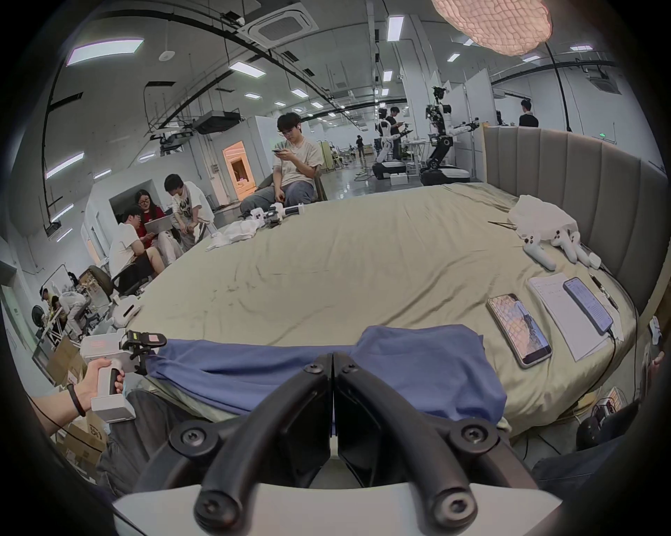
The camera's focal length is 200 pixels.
At what distance from the camera does the spot at <225, 186> appear (cm)? Answer in JSON.
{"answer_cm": 679.5}
Is it the spot at <297, 344> or the spot at <484, 193> that's closer to the camera? Answer in JSON.
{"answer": "spot at <297, 344>"}
Where along the depth axis is the spot at <343, 187>, counting from the camera (cm)? Answer in JSON.
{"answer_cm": 414.2}
Estimate the distance from the camera to the spot at <463, 213>. In cm, please. Answer in JSON.
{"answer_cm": 62.9}
